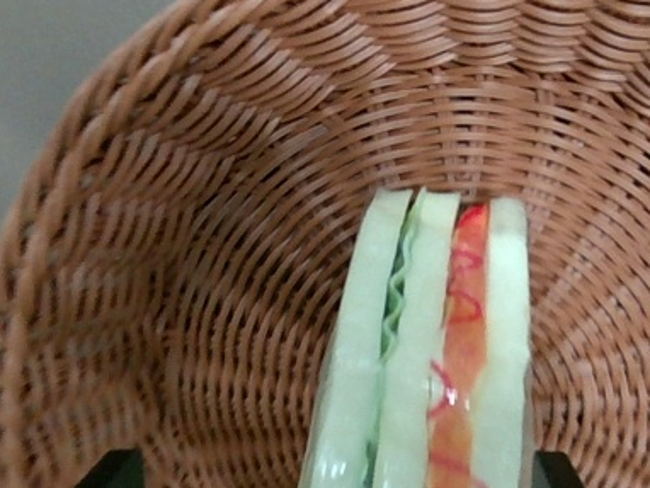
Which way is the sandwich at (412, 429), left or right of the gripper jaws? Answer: right
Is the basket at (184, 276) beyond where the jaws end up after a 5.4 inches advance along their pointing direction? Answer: no
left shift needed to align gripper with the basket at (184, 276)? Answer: yes
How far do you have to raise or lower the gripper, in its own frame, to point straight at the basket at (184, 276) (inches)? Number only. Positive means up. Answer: 1.2
